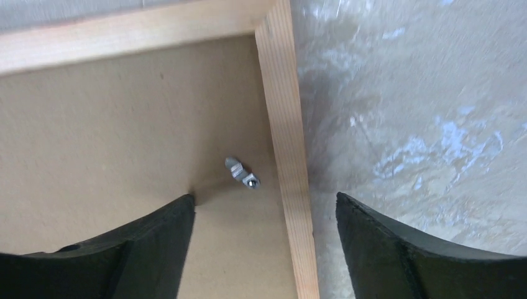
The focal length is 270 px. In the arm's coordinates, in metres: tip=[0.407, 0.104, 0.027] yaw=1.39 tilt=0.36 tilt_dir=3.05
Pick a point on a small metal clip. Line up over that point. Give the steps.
Small metal clip: at (242, 174)
Going straight down, the gripper lands at: (265, 191)
Gap right in the image ≈ -0.012 m
Gap up in the image ≈ 0.012 m
Image right, in the arm's axes = (cos(yaw), sin(yaw)) = (cos(1.39), sin(1.39)) = (0.180, 0.984)
Image up, in the arm's axes = (-sin(yaw), cos(yaw)) = (-0.984, 0.180)
Move = gap right * image right + gap up * image up = -0.012 * (0.180, 0.984) + 0.012 * (-0.984, 0.180) = (-0.014, -0.010) m
New position = tip + move = (0.407, 0.104) + (-0.014, -0.010) = (0.393, 0.094) m
Length of the move = sqrt((-0.014)^2 + (-0.010)^2) = 0.017 m
Lined up already (within 0.02 m)? 0.017 < 0.02, so yes
